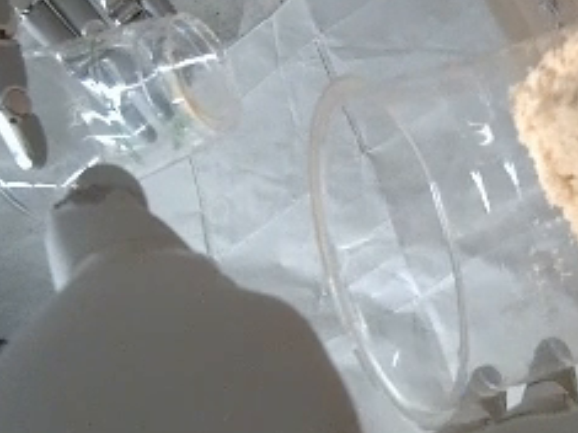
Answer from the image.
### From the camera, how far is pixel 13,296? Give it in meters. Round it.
1.64 m, roughly.

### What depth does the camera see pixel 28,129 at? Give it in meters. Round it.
Somewhere near 0.32 m.

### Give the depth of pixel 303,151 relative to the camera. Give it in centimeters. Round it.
Pixel 303,151 sits about 91 cm away.

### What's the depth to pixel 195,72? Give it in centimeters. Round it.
It's 34 cm away.

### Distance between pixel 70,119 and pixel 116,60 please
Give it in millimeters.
About 42 mm.

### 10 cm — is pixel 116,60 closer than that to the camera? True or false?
false

